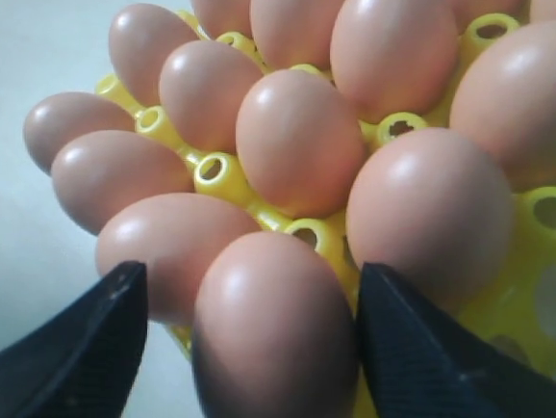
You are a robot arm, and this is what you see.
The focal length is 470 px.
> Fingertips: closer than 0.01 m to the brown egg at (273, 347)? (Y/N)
N
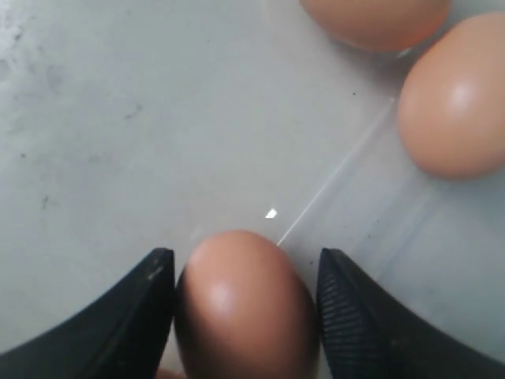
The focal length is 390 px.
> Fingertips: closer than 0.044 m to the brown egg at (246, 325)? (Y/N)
Y
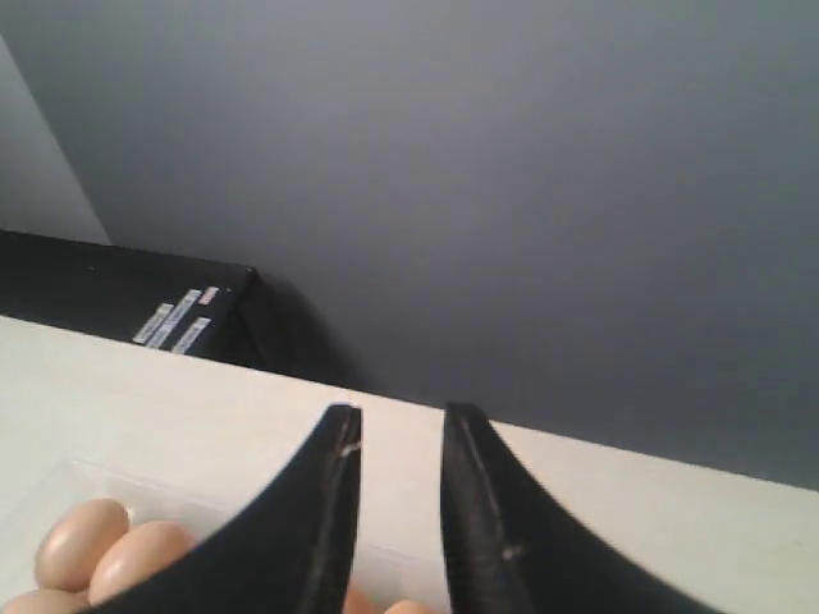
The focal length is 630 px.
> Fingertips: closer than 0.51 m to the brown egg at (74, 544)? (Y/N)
Y
